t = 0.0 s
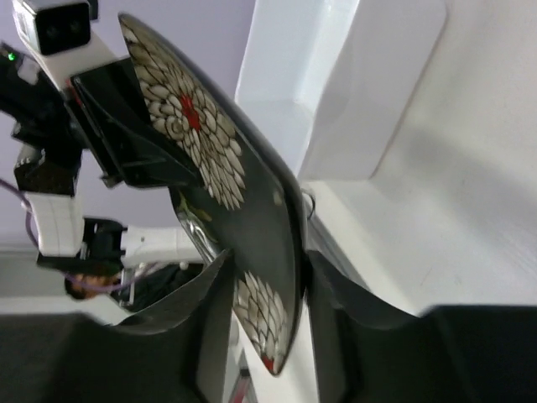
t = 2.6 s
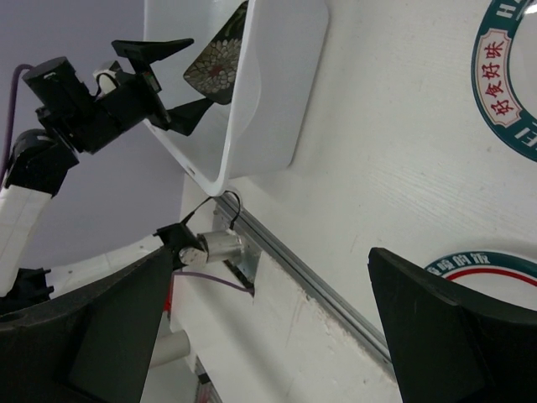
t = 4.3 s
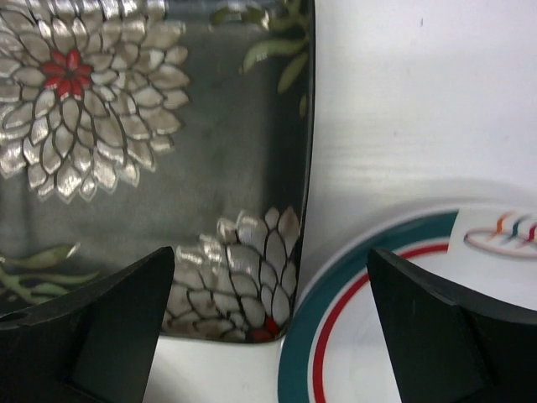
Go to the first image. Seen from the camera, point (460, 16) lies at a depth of 384 mm.
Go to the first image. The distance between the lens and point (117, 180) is 289 mm.
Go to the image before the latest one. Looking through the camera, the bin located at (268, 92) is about 431 mm away.
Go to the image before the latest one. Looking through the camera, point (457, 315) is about 78 mm away.
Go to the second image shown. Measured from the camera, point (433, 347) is 90 mm away.
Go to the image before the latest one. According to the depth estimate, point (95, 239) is 851 mm from the camera.
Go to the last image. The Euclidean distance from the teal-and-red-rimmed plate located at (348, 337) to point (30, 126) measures 221 mm.
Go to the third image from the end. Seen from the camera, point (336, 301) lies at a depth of 85 mm.
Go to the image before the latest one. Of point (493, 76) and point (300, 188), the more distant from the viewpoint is point (300, 188).
